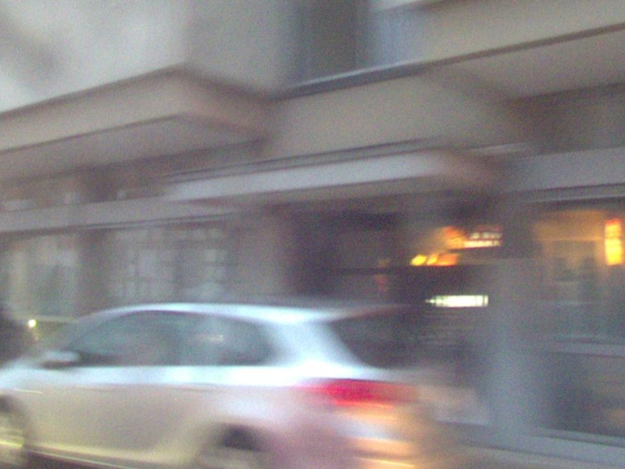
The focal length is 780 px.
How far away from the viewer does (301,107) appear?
29.4ft

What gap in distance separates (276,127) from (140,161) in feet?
7.81

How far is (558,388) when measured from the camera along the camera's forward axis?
23.8 feet

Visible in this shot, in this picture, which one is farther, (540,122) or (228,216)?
(228,216)

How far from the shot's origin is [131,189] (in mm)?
10996

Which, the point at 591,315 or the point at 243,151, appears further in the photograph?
the point at 243,151

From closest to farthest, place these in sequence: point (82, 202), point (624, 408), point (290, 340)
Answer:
point (290, 340), point (624, 408), point (82, 202)

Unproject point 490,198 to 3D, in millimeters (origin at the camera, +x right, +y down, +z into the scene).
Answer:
(1615, -316, 7615)

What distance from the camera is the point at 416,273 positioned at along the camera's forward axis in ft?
29.0

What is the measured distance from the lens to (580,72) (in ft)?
22.7

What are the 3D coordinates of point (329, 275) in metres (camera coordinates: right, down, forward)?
(0.17, 0.48, 9.40)

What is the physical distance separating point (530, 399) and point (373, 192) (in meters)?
2.42

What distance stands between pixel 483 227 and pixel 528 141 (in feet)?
3.75

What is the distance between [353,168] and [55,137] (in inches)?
164

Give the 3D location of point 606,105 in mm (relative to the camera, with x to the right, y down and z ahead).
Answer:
(2502, -1071, 7306)

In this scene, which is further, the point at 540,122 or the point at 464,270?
the point at 464,270

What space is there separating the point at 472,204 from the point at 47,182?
7.10 m

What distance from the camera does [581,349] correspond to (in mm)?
7162

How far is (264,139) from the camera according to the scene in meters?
9.20

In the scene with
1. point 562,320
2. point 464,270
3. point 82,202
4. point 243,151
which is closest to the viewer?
point 562,320

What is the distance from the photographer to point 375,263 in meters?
9.14

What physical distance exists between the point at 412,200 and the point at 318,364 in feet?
11.4

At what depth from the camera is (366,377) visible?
15.6 ft
